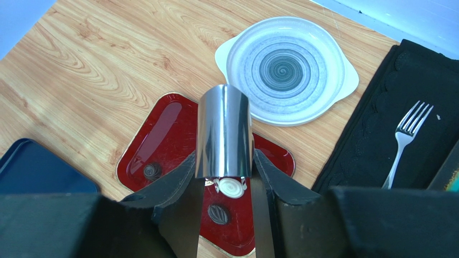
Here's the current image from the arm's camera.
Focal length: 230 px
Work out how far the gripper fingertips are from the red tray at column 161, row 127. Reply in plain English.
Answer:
The gap from the gripper tips to the red tray at column 161, row 127 is around 254 mm.
